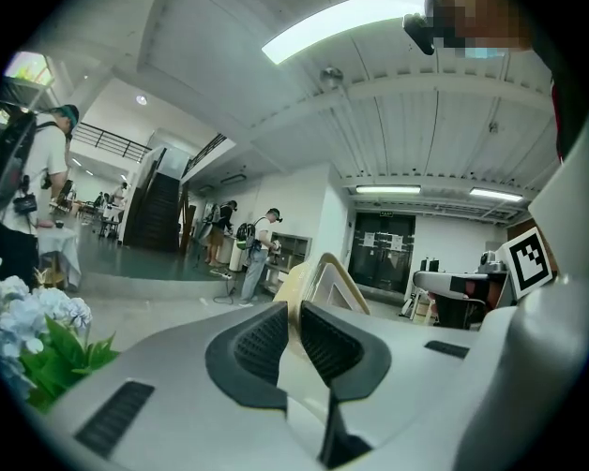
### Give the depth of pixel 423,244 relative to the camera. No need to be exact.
368 centimetres

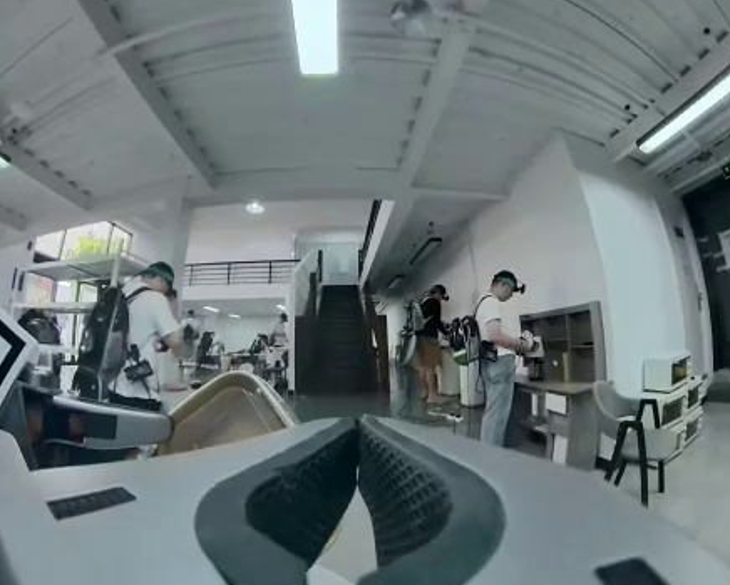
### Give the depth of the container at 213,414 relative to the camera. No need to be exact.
20 centimetres

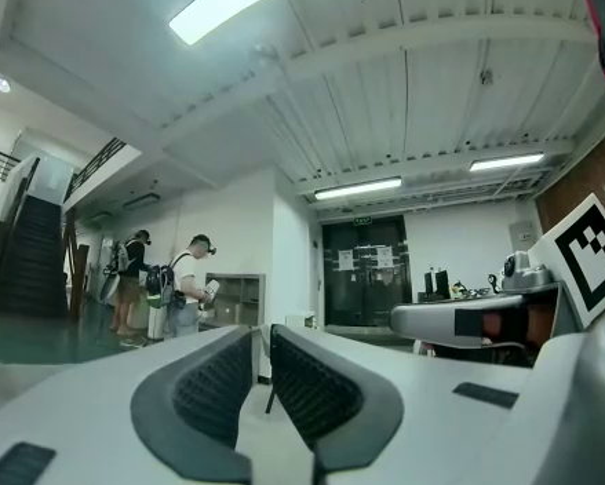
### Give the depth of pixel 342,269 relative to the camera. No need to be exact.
531 centimetres

